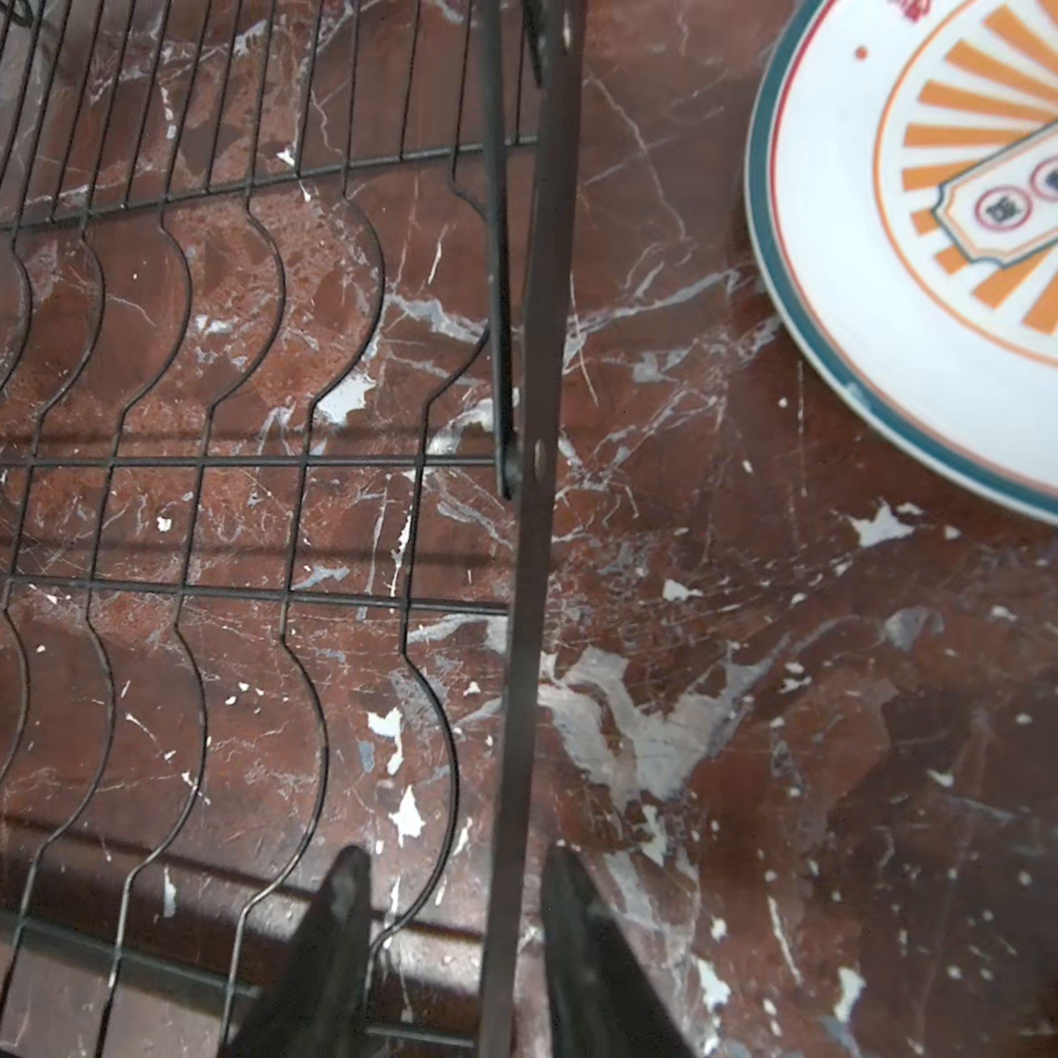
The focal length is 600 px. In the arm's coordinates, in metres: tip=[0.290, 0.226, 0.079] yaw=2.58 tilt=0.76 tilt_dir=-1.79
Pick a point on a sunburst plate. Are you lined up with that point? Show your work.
Sunburst plate: at (1045, 320)
Spot straight below the gripper: (533, 799)
Offset right in the image ≈ 0.127 m
Offset up in the image ≈ 0.107 m
Image right, in the arm's axes = (cos(yaw), sin(yaw)) = (cos(2.58), sin(2.58)) = (-0.846, 0.533)
Image up, in the arm's axes = (-sin(yaw), cos(yaw)) = (-0.533, -0.846)
Move = offset right · image right + offset up · image up = 0.127 · (-0.846, 0.533) + 0.107 · (-0.533, -0.846) = (-0.164, -0.023) m
Target = tip + move = (0.290, 0.226) + (-0.164, -0.023) = (0.126, 0.203) m
Length of the move = √((-0.164)² + (-0.023)²) = 0.166 m
Lined up (within 0.02 m)? 0.166 ≥ 0.02, so no
